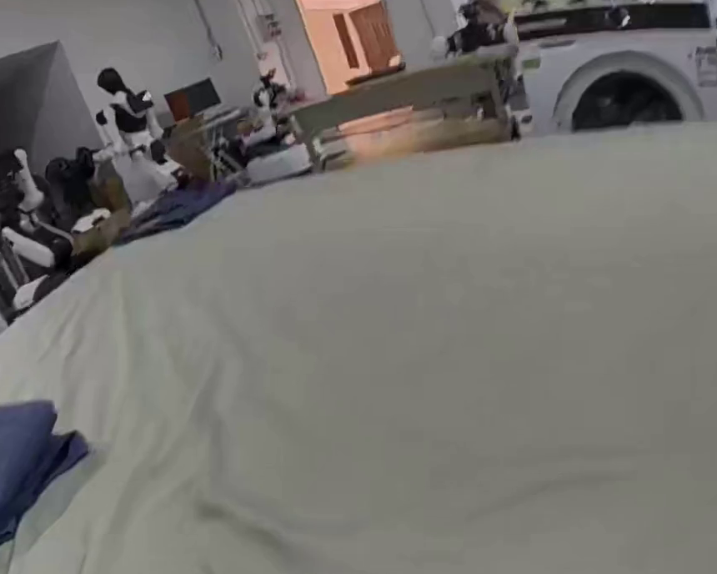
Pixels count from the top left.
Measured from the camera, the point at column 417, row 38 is 574 cm away.
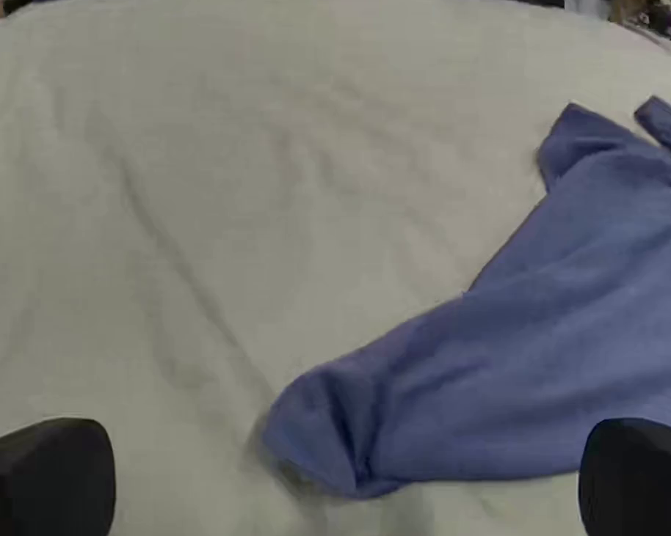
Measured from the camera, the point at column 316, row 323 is 21 cm away.
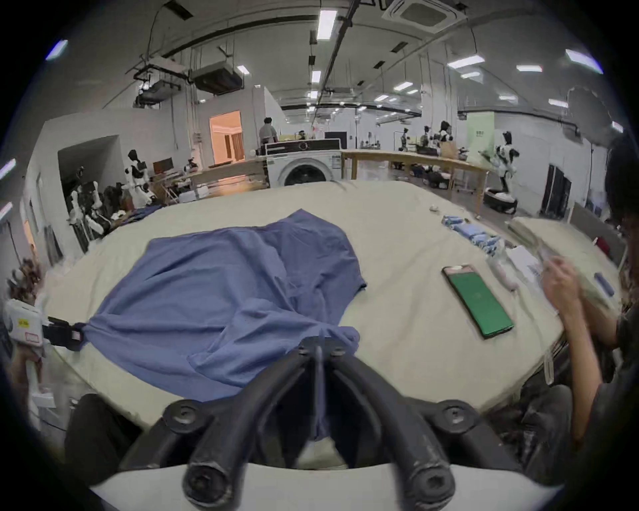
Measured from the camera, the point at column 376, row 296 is 28 cm away.
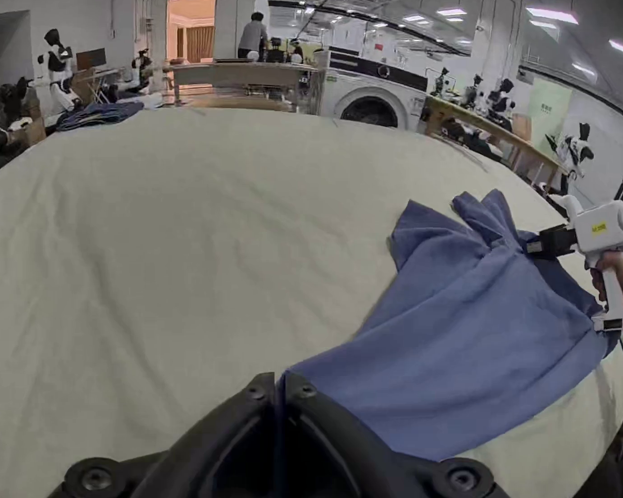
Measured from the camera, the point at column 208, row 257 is 24 cm away.
